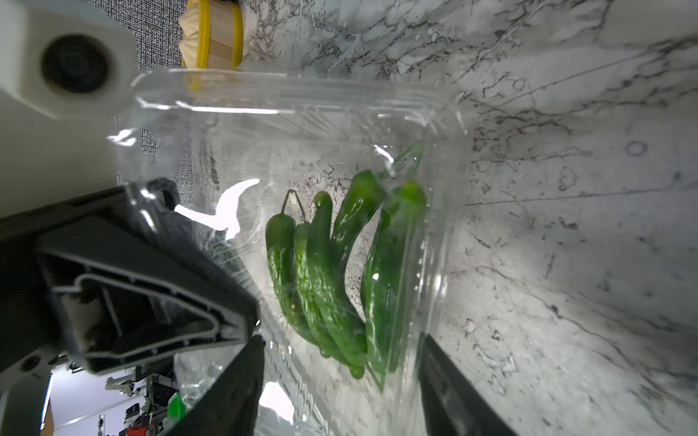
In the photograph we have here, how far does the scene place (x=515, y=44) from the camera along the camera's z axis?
12.8 cm

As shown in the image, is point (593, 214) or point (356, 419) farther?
point (356, 419)

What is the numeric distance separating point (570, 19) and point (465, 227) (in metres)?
0.10

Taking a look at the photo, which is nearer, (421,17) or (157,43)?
(421,17)

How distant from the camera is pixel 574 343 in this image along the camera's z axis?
111 mm

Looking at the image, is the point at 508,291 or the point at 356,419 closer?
the point at 508,291

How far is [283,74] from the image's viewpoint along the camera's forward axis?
313mm

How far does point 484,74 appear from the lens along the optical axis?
13.8 cm

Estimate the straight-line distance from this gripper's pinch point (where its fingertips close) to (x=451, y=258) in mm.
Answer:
93

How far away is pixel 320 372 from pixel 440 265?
0.589ft

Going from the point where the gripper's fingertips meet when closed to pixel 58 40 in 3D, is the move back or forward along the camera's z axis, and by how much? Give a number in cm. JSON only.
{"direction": "back", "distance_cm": 2.2}

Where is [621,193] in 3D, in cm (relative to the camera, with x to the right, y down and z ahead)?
(11.6, -0.7, 10.0)

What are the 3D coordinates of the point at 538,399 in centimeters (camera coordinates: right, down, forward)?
(9.8, 8.7, 12.0)

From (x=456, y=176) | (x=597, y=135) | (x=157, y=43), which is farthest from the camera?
(x=157, y=43)

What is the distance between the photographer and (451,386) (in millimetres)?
72

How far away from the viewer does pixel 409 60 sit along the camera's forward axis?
17.5 cm

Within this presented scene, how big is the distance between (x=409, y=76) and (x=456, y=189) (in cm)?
8.4

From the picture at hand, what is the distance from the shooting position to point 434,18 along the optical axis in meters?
0.16

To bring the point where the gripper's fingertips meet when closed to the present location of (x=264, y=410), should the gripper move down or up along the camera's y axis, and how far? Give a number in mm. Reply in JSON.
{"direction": "down", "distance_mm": 222}

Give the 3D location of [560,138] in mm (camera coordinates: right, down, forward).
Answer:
(104, -32, 115)

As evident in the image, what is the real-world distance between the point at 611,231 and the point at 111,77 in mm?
198

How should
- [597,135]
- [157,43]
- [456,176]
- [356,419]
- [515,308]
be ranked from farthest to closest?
[157,43]
[356,419]
[456,176]
[515,308]
[597,135]

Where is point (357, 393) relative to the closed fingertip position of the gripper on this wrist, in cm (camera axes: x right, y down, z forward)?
(1.5, 9.8, 11.9)

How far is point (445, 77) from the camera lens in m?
0.16

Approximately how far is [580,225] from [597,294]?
0.03 m

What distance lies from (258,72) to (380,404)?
0.40 metres

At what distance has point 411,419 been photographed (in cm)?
17.4
